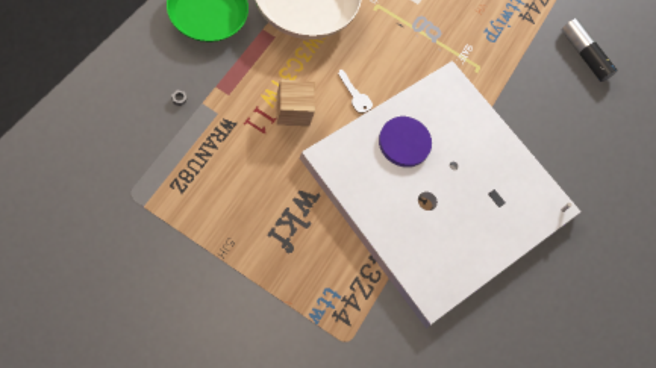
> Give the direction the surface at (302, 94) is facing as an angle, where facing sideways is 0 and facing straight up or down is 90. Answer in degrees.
90
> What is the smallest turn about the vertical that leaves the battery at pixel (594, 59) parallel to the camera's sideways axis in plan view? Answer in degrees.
60
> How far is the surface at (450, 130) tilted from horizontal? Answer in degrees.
0
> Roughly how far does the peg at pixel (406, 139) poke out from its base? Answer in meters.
0.007
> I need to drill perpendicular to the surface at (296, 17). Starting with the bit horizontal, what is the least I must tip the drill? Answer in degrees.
90
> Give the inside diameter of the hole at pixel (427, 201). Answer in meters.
0.019
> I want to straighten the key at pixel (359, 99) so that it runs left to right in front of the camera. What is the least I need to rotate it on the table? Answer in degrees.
60
